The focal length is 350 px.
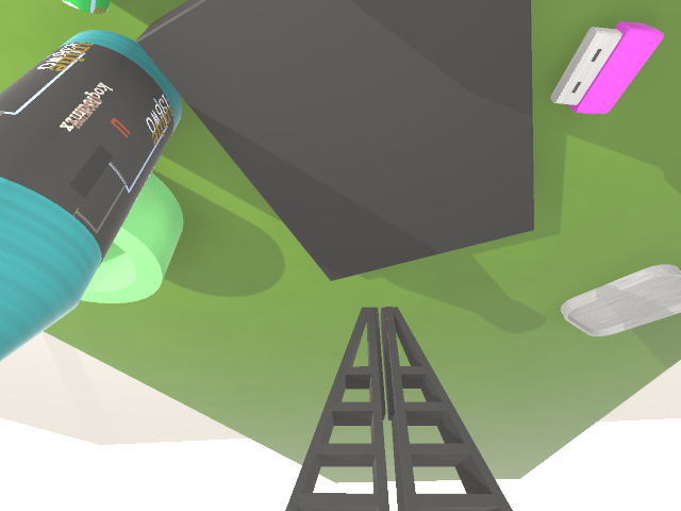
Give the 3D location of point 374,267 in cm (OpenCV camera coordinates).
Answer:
(2.5, 0.9, 26.2)

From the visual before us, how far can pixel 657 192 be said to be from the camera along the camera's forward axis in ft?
0.76

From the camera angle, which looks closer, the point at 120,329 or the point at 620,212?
the point at 620,212

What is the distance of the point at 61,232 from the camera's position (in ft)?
0.35

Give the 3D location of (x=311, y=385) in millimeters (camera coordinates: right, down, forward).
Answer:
(-45, 200, 533)

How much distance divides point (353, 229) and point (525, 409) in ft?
1.93

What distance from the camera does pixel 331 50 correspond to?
0.14 m

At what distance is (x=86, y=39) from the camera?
15.2cm

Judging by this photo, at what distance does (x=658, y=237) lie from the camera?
0.878 ft

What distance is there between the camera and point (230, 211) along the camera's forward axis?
0.814 feet

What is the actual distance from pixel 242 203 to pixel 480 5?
17.4cm

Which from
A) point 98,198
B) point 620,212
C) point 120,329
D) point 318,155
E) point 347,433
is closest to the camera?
point 98,198

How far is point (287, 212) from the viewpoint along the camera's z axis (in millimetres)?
218

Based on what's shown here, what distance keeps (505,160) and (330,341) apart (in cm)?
28.9

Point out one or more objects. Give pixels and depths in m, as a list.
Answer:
- box [366,117]: 0.168 m
- bottle [72,171]: 0.115 m
- tray [627,302]: 0.336 m
- plug [605,66]: 0.161 m

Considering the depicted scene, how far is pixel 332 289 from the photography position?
12.79 inches

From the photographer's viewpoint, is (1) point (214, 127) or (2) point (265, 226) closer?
(1) point (214, 127)
